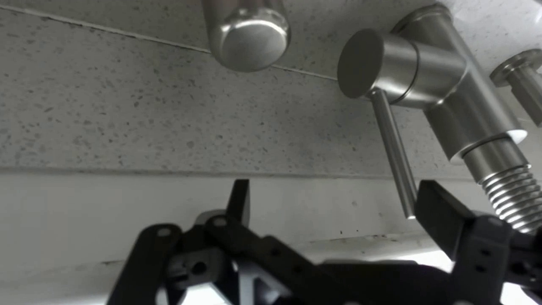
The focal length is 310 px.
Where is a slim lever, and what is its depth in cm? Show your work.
Position in the image: (393, 153)
Edges: (377, 90), (414, 215)
Size in pixels = √((414 − 377)² + (215 − 90)²) = 130 px
True size ≈ 7.8 cm
Depth = focal length × true size ÷ size in pixels = 310 × 7.8 ÷ 130 = 18.6 cm
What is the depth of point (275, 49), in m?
0.165
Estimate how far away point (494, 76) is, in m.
0.344
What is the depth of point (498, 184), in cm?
19.6
